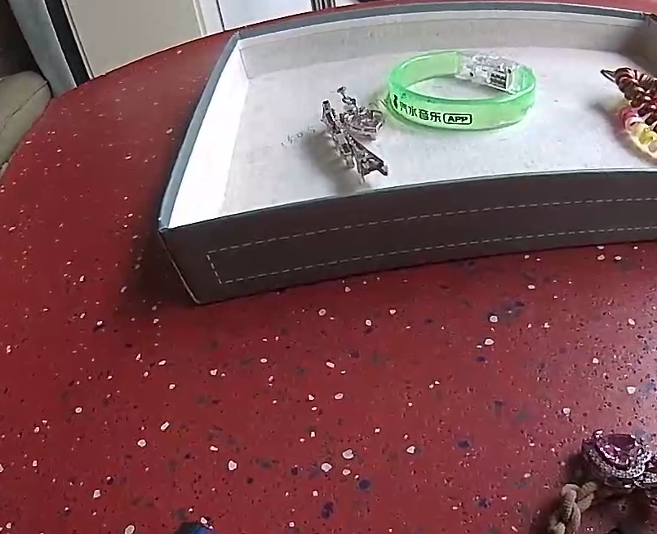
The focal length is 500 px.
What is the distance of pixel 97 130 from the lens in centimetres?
33.3

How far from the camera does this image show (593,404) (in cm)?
12.2

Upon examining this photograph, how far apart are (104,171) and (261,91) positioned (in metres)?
0.104

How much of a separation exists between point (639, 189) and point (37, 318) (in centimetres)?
24.2

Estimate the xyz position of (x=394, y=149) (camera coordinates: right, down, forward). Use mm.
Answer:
(28, -53, 220)

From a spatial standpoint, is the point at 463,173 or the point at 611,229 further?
the point at 463,173

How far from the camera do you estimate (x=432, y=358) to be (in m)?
0.143

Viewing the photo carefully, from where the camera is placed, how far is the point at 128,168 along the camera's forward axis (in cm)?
27.1

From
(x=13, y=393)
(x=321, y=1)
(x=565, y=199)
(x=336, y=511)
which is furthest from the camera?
(x=321, y=1)

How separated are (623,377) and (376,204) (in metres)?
0.090

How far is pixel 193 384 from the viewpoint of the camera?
0.502 feet

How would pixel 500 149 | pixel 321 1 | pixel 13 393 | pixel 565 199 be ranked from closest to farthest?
1. pixel 565 199
2. pixel 13 393
3. pixel 500 149
4. pixel 321 1

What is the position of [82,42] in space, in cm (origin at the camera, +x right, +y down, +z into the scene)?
(-51.7, -49.2, 89.2)

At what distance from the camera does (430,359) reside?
0.143 m

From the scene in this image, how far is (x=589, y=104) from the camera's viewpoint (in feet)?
0.776

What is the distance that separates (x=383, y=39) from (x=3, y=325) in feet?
0.890

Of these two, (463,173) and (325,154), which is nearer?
(463,173)

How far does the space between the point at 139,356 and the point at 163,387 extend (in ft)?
0.062

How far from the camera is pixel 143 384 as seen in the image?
0.516ft

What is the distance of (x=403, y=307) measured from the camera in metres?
0.159

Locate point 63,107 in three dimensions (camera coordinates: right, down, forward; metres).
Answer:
(-0.244, -0.158, 0.403)

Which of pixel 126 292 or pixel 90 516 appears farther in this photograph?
pixel 126 292

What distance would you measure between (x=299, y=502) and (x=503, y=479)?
2.10 inches
